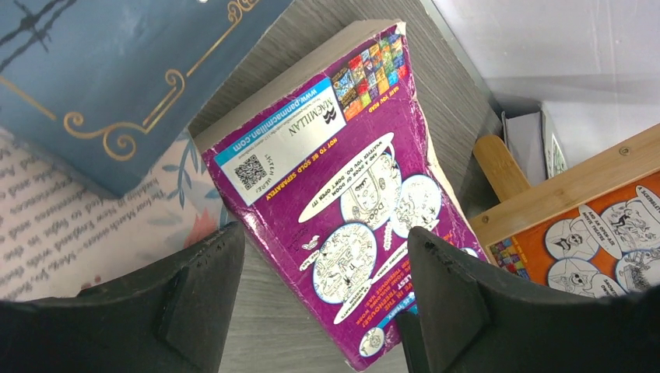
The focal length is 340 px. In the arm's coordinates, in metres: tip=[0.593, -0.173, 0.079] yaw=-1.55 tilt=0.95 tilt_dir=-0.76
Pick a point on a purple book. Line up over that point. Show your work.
Purple book: at (328, 176)
Where the gripper would land: (287, 214)
Offset right in the picture ≈ 0.024 m
Offset up in the picture ≈ 0.015 m
Picture right, in the arm's axes = (cos(yaw), sin(yaw)) = (cos(-1.55), sin(-1.55)) = (0.021, -1.000)
Picture up, in the arm's axes = (-sin(yaw), cos(yaw)) = (1.000, 0.021)
Move = offset right × picture right + offset up × picture up = 0.024 × (0.021, -1.000) + 0.015 × (1.000, 0.021) = (0.016, -0.024) m
Goal = tip + move = (0.593, -0.173) + (0.016, -0.024) = (0.609, -0.197) m
Distance to move = √(0.016² + (-0.024)²) = 0.029 m
Already lined up (within 0.02 m)? 0.029 ≥ 0.02, so no
